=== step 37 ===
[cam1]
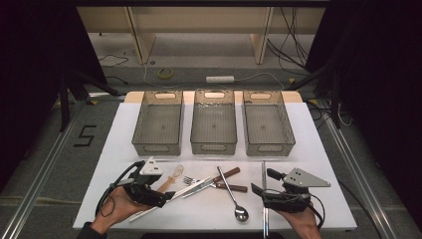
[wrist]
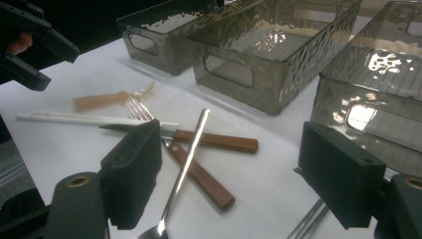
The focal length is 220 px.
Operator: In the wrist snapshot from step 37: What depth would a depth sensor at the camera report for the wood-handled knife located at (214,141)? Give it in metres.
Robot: 0.243 meters
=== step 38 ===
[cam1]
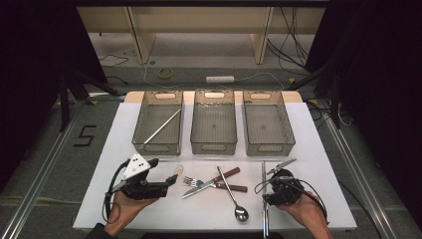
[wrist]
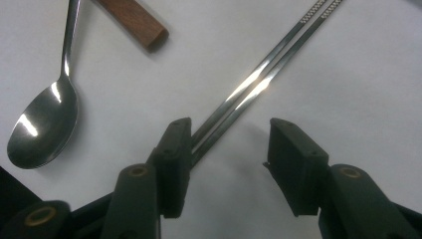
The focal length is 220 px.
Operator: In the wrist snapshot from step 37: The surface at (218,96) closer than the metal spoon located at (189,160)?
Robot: no
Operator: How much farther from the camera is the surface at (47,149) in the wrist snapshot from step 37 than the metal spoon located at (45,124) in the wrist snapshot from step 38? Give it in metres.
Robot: 0.161 meters
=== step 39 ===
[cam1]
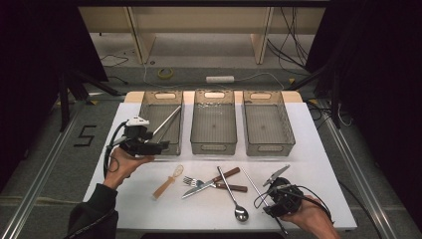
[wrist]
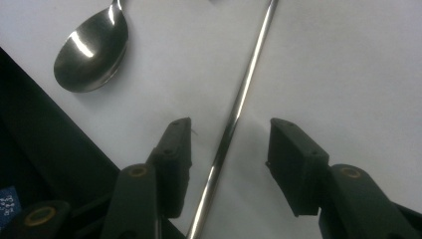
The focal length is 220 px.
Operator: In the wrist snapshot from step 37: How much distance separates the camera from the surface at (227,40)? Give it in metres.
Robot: 0.372 meters
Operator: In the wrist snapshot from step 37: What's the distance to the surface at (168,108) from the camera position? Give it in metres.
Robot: 0.313 meters
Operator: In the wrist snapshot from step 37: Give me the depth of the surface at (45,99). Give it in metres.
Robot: 0.369 meters
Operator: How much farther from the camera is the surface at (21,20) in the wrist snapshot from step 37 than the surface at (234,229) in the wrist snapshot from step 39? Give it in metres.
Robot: 0.122 meters
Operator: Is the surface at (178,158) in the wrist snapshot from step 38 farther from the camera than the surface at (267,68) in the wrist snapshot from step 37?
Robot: no
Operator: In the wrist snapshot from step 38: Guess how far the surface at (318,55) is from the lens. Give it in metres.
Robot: 0.121 meters
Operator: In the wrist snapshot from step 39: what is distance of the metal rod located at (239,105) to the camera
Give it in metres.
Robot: 0.121 meters
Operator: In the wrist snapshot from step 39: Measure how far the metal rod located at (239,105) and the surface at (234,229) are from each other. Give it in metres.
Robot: 0.071 meters
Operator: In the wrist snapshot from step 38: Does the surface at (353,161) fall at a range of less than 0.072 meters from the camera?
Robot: no
